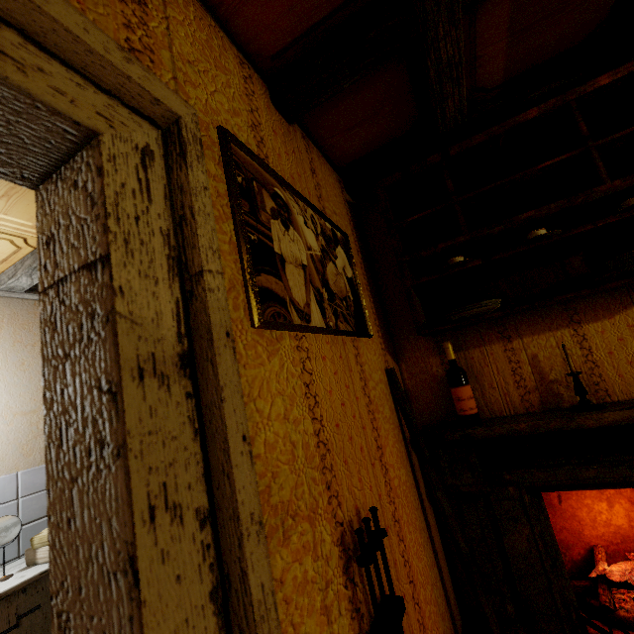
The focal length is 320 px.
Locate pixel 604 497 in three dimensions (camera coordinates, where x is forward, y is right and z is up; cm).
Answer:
(193, 175, -110)

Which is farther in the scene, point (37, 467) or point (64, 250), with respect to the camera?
point (37, 467)

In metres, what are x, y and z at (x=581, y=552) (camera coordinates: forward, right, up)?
(1.96, 1.63, -1.45)

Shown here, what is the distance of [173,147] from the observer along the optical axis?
68 centimetres

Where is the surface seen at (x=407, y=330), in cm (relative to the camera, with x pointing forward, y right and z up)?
(205, 59, -9)

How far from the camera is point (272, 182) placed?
1.13 meters

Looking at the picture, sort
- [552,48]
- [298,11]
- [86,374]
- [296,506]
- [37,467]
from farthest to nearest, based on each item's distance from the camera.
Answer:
[37,467] > [552,48] > [298,11] > [296,506] > [86,374]

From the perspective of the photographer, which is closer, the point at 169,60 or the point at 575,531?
the point at 169,60

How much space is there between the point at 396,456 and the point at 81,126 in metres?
1.59

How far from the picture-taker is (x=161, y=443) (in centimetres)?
49

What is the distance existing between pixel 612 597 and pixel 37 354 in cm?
416

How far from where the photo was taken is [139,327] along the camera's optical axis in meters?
0.51

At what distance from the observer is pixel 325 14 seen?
117 cm

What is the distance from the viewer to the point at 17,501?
7.39 feet

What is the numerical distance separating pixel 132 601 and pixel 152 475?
15 centimetres

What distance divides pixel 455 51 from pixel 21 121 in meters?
1.50

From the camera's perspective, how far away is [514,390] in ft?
5.79

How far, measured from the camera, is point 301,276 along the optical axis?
1.12 metres

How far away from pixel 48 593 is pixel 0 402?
1.32 m

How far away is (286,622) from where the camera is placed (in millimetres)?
625

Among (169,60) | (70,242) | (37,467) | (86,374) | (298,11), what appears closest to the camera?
(86,374)

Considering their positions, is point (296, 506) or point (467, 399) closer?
point (296, 506)

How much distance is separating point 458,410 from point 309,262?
1217mm
